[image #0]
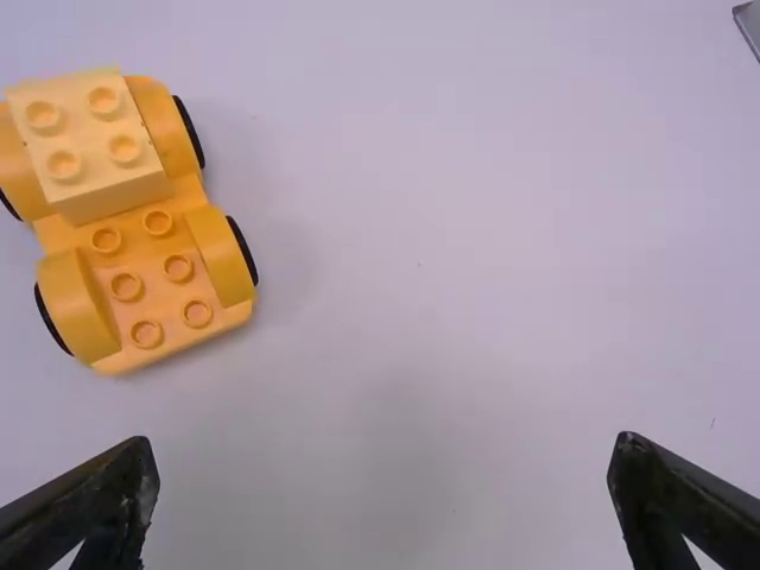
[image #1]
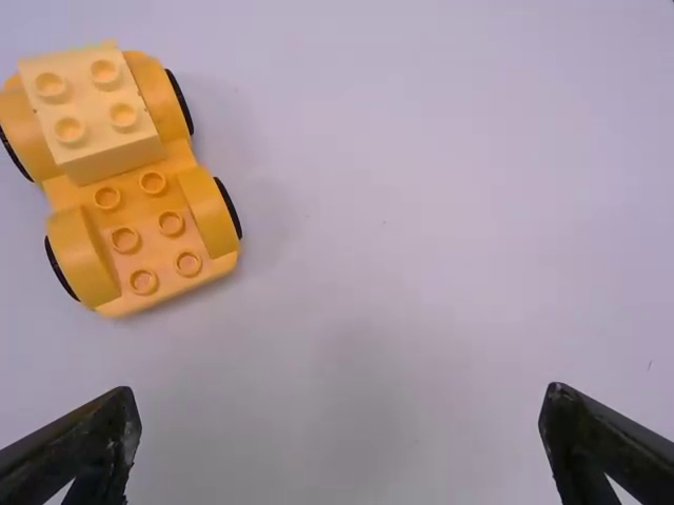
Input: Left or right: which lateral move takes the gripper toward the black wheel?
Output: left
